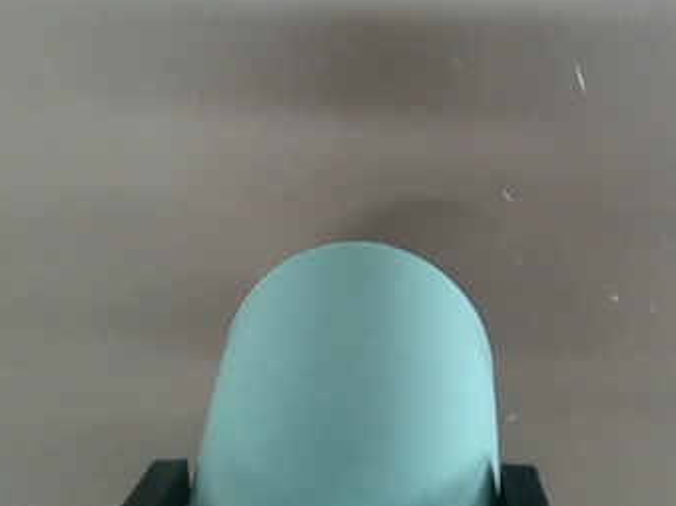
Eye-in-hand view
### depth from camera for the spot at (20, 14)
247mm

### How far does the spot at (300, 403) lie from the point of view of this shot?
146mm

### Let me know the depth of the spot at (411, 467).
134mm

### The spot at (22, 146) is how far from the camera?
264mm

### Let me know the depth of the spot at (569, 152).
249mm

